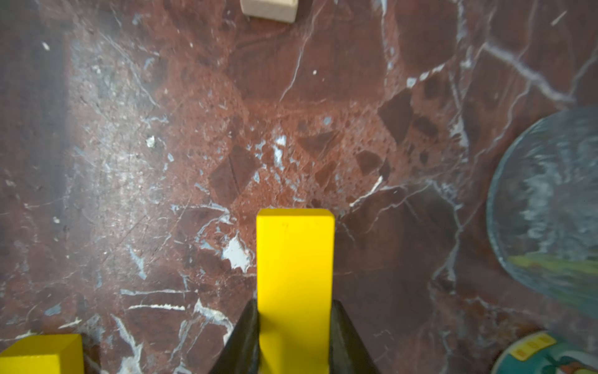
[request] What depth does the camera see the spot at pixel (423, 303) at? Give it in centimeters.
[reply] About 15.2 cm from the camera.
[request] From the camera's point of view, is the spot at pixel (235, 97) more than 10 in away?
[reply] No
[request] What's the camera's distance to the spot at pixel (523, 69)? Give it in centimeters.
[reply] 14.2 cm.
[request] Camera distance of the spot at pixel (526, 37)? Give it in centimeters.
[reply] It's about 14.0 cm away.
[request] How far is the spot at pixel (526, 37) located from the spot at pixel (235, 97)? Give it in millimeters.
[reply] Just about 194 mm.
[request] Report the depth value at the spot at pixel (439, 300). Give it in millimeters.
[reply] The spot at pixel (439, 300) sits about 153 mm away.
